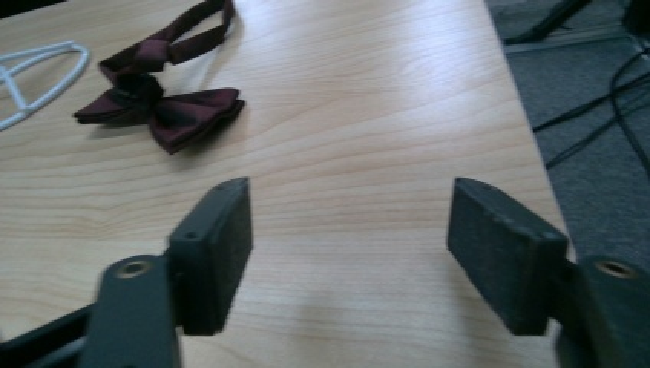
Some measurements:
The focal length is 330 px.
Q1. how far away is the spot at (347, 46) from the camera in this shot
Roughly is fine.
A1. ~218 mm.

Q2. Find which of the spot at (500, 218) and the spot at (189, 36) lies farther from the camera.
A2. The spot at (189, 36).

Q3. Please report the distance between the lens and the spot at (575, 305). Roughly is fine.
A3. ~61 mm.

Q4. whats closer to the camera the spot at (65, 91) or the spot at (330, 259)
A4. The spot at (330, 259).

Q5. The spot at (57, 25) — depth? Roughly is fine.
A5. ~447 mm.

